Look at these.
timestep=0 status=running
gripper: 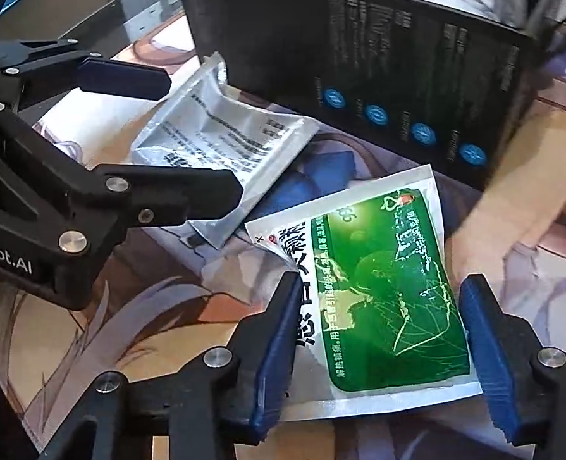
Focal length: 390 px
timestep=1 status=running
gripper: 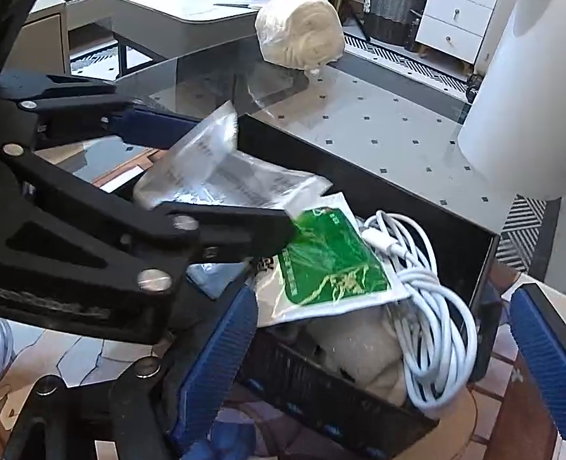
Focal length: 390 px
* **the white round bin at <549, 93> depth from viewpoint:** 27.1 centimetres
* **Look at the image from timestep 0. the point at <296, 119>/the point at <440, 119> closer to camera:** the point at <440, 119>
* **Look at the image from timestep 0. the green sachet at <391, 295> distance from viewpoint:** 10.7 centimetres
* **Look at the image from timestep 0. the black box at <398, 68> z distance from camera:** 12.4 centimetres
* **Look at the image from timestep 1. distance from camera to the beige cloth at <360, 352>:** 15.2 centimetres
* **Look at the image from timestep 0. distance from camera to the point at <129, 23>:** 30.9 centimetres
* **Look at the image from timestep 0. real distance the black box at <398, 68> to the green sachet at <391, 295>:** 7.9 centimetres
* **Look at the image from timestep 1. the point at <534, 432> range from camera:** 17.1 centimetres
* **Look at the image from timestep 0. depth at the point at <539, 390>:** 6.2 centimetres
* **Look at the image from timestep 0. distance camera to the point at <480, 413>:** 10.0 centimetres
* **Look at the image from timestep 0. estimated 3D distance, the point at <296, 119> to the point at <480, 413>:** 13.4 centimetres
